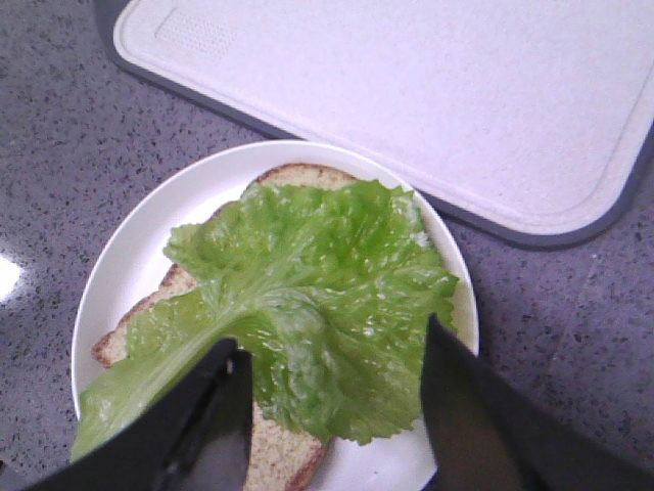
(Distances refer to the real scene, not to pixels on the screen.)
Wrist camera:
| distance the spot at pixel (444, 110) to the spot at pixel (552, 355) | 129 mm |
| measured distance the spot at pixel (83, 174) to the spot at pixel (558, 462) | 288 mm |
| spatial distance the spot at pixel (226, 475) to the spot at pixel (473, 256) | 181 mm |
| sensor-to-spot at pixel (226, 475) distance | 82 mm |
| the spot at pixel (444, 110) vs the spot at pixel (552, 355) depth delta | 42 mm |
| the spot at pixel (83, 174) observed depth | 290 mm |
